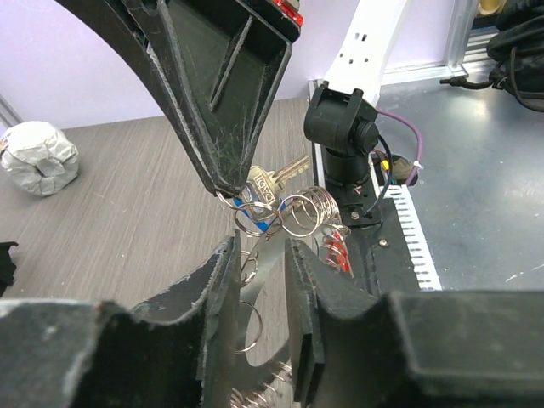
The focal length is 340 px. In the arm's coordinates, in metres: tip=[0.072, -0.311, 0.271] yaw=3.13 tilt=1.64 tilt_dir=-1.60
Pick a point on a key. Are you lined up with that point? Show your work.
Key: at (265, 186)
Going straight down, the gripper lands at: (317, 398)
Error right in the image ≈ 0.003 m
Error up in the image ≈ 0.025 m
Image right, in the arm's axes = (cos(yaw), sin(yaw)) = (cos(3.13), sin(3.13)) = (-1.000, 0.012)
Image up, in the arm's axes = (-sin(yaw), cos(yaw)) = (-0.012, -1.000)
Move = error right × image right + error up × image up = 0.003 × (-1.000, 0.012) + 0.025 × (-0.012, -1.000) = (-0.003, -0.025) m
Goal = tip + move = (0.072, -0.311) + (-0.003, -0.025) = (0.069, -0.336) m
Distance to move = √((-0.003)² + (-0.025)²) = 0.025 m
Lined up (within 0.02 m)? 0.025 ≥ 0.02, so no
